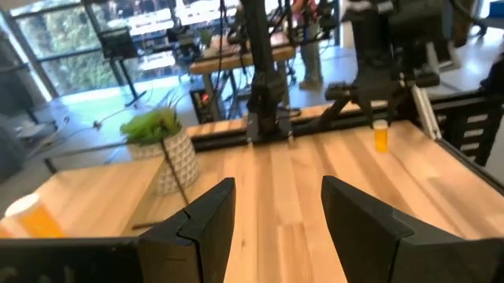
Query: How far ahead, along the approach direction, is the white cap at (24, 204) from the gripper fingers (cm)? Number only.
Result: 11.2
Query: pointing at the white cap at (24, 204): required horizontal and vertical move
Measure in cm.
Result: left by 23.4; down by 8.4
